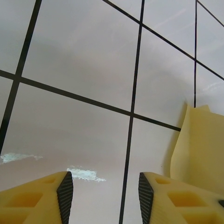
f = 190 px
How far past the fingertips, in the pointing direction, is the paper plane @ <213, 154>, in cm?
About 9.0 centimeters.
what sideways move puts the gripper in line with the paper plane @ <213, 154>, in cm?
Right 11.9 centimeters.
